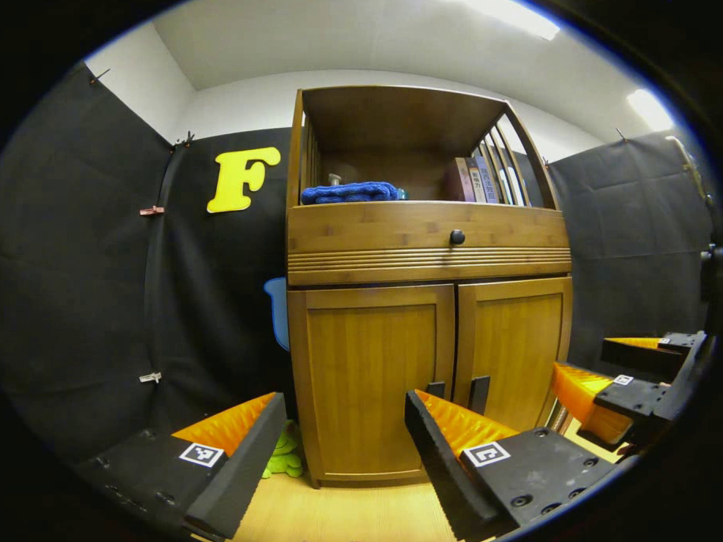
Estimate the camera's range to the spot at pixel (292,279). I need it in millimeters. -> Around 403 mm.
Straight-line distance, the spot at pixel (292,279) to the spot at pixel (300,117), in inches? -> That's roughly 16.9 in.
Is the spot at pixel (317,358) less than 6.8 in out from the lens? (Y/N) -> N
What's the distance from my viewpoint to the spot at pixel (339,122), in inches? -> Somewhere near 25.4 in.
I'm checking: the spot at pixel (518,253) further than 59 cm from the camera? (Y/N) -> N
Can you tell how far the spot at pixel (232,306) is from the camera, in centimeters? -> That's 79.0 cm.
